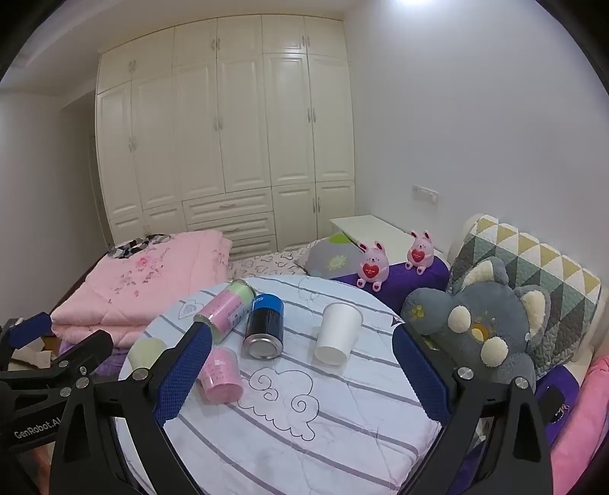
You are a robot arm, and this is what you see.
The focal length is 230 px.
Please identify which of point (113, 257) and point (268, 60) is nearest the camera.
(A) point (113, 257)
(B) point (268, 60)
A
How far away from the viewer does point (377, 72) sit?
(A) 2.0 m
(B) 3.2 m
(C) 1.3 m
C
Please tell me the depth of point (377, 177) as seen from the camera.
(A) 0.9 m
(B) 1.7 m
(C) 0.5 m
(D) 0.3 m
B
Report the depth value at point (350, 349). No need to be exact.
0.3 m
